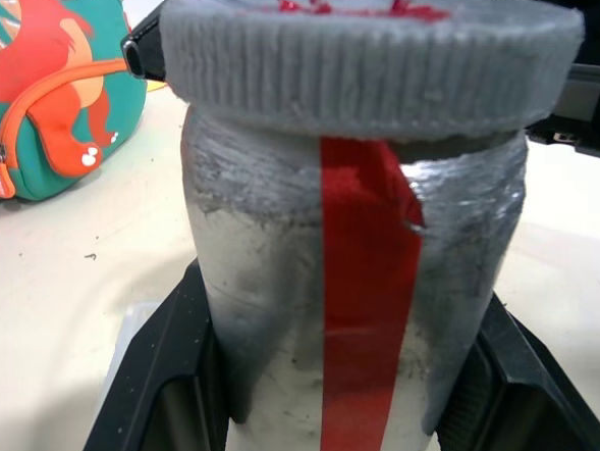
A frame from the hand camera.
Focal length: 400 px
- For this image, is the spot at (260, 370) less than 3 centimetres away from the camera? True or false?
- False.
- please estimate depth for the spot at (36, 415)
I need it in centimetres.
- Roughly 17.0 centimetres.
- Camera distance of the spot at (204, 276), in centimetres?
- Roughly 6.2 centimetres.
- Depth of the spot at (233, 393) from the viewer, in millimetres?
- Roughly 68 millimetres.
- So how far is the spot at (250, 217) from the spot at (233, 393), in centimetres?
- Roughly 3.3 centimetres.
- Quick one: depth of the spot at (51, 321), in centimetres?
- Roughly 21.3 centimetres.
